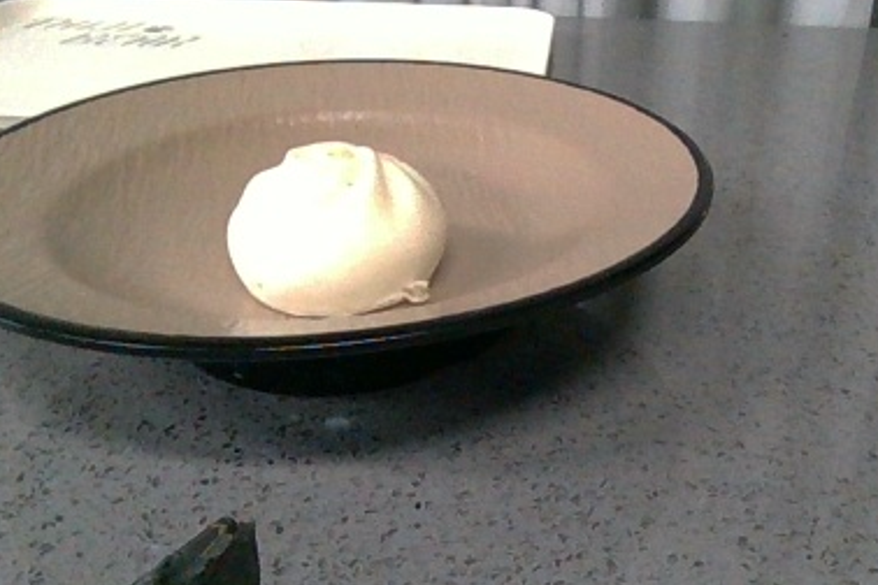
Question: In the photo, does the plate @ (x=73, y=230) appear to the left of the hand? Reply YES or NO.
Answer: YES

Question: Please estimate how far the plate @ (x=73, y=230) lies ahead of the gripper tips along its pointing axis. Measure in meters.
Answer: That'd be 0.17 meters.

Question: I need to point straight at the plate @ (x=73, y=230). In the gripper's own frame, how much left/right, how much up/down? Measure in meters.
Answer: Move 0.14 meters left and 0.03 meters down.

